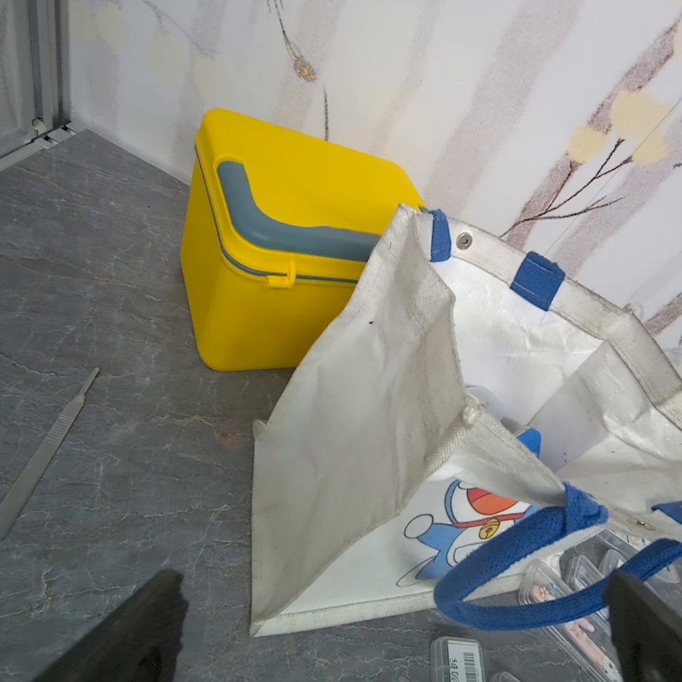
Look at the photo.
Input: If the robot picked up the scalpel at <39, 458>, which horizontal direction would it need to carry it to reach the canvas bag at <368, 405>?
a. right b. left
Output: a
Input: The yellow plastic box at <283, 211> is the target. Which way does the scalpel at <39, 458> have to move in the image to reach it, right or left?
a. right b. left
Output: a
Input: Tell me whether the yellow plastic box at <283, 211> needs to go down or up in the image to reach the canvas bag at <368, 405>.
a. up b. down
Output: b
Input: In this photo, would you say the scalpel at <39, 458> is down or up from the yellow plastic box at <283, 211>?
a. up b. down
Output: b
